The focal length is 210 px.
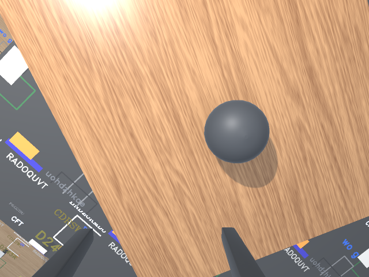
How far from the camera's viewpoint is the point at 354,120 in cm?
26.1

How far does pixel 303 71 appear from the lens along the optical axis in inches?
9.73

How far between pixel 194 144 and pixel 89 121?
0.13 metres

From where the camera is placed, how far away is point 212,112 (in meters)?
0.21

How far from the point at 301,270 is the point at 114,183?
28.7cm

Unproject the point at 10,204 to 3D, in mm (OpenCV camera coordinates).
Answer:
(-216, 82, 259)

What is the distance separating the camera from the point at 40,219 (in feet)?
0.87

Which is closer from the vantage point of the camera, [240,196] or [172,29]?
[172,29]

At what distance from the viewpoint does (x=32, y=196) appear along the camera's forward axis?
0.848ft

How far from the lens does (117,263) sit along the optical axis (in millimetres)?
280

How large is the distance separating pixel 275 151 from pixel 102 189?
0.22 m

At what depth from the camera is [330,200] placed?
278 millimetres

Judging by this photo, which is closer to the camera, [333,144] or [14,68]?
[14,68]

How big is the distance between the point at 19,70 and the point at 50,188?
14.1 centimetres

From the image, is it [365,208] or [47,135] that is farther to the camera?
[365,208]

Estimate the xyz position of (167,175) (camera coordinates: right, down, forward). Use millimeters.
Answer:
(-22, 47, 262)

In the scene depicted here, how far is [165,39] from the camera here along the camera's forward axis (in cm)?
23.4
